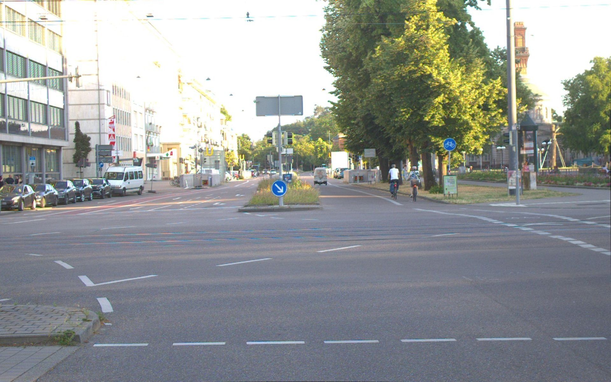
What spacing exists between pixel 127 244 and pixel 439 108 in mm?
36507

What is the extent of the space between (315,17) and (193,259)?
32.4 feet

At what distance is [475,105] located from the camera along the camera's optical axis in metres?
58.1

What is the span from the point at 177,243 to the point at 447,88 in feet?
118

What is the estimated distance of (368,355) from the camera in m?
9.52

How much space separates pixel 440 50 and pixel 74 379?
51.1 m

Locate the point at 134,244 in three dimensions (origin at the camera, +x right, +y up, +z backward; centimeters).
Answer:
(-357, -120, -2306)

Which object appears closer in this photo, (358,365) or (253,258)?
(358,365)

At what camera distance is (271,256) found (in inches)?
754

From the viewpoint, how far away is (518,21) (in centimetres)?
5244

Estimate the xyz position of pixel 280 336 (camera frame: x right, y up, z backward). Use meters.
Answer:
(-0.22, -1.42, -10.44)

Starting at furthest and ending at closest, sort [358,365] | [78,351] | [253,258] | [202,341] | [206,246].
[206,246] > [253,258] > [202,341] > [78,351] > [358,365]

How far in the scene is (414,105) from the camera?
59422 mm

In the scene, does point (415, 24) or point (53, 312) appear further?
point (415, 24)

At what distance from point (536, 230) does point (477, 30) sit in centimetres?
4589

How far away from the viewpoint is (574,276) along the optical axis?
15.6 metres

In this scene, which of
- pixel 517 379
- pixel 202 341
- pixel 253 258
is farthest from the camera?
pixel 253 258

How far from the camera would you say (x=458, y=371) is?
858 cm

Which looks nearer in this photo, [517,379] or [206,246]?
[517,379]

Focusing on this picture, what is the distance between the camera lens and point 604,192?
52140 mm

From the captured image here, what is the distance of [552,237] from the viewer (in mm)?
21935

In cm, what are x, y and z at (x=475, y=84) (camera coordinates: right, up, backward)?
(916, 543, -5804)

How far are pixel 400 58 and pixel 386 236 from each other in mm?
37199
